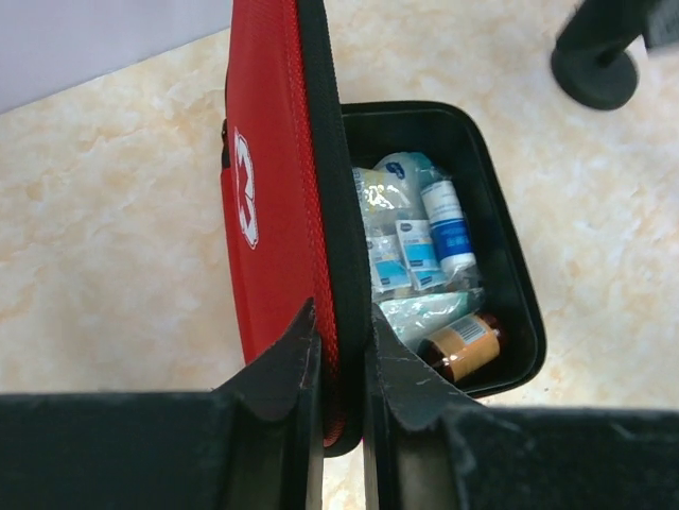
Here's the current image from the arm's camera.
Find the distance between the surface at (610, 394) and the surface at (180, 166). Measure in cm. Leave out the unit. 47.1
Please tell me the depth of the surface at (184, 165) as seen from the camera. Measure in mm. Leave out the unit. 448
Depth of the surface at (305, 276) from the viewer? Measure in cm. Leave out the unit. 12.9
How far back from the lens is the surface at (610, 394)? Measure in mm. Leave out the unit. 436
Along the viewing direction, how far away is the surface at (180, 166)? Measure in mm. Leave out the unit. 447
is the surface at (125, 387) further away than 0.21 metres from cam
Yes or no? Yes
